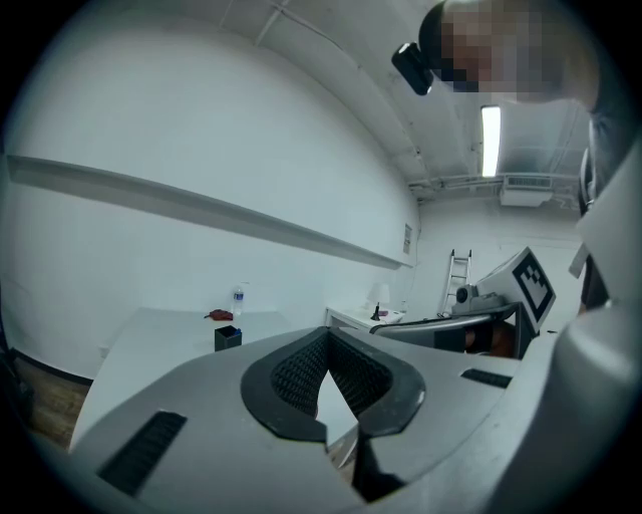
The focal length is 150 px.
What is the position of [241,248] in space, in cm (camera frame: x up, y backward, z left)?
(4.5, -94.8, 53.8)

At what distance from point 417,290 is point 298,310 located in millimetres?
2916

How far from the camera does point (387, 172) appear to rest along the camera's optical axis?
2015mm

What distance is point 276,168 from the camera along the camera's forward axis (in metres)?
0.909

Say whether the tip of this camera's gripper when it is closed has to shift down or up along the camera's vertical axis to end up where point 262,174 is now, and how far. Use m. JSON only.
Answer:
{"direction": "up", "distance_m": 0.563}

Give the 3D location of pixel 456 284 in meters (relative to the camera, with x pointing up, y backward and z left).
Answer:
(-0.585, -2.391, -2.692)

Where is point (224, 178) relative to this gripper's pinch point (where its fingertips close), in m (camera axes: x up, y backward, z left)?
(0.483, -0.596, 0.549)

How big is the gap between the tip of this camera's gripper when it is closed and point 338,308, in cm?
148.6

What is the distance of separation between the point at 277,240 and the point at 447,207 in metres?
3.732

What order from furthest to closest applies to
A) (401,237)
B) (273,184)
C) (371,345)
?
(401,237) > (273,184) > (371,345)

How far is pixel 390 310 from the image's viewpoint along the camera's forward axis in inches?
63.76

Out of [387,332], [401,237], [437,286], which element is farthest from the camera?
[437,286]

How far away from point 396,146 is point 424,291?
2.868 meters

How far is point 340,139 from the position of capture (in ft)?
4.268

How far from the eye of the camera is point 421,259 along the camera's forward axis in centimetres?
306.4

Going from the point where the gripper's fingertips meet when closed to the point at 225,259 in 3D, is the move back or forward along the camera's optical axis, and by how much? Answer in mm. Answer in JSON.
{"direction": "forward", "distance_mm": 775}

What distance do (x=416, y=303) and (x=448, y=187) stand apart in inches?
97.37

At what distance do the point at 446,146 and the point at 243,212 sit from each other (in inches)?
112.59

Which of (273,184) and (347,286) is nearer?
(273,184)

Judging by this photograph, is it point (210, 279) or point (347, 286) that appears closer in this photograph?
point (210, 279)

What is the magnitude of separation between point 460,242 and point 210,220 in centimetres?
396.4

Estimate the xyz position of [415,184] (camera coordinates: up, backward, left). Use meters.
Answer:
(1.436, -2.609, -1.906)

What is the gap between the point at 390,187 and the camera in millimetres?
2087

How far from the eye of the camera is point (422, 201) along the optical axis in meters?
3.188

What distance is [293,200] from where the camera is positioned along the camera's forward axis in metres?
1.013

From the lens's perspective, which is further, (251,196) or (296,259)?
(296,259)

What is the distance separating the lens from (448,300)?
7.990 feet
